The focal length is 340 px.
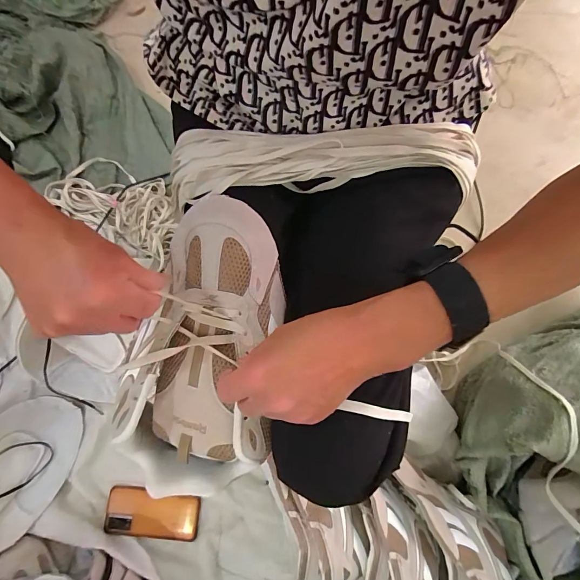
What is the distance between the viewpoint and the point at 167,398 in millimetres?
306

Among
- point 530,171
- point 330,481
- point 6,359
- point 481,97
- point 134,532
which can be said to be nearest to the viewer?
point 330,481

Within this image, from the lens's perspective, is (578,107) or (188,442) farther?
(578,107)

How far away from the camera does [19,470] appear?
23.43 inches

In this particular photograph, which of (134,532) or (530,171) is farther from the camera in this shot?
(530,171)

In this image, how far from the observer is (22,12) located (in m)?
0.760

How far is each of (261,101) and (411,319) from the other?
248 millimetres

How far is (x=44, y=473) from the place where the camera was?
0.610m

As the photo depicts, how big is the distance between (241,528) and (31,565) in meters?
0.328

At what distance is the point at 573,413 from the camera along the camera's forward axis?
16.58 inches

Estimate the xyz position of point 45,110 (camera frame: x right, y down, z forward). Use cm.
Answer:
(-52.0, -38.1, 72.9)

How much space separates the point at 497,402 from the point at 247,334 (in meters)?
0.415

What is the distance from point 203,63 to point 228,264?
0.191 m

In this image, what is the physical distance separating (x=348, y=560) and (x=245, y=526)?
0.756 ft

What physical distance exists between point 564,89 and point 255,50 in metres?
0.823

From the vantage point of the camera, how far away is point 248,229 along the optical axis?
1.070ft

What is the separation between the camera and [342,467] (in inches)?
11.02

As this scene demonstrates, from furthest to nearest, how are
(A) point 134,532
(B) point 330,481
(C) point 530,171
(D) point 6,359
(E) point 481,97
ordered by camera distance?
(C) point 530,171 → (D) point 6,359 → (A) point 134,532 → (E) point 481,97 → (B) point 330,481

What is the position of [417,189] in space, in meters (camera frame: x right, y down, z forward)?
(0.120, -0.095, 0.324)

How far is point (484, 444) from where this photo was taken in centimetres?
49.0

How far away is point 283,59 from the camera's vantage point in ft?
0.837

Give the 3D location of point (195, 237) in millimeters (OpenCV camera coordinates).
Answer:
(-83, -46, 303)

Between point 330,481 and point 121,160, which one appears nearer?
point 330,481
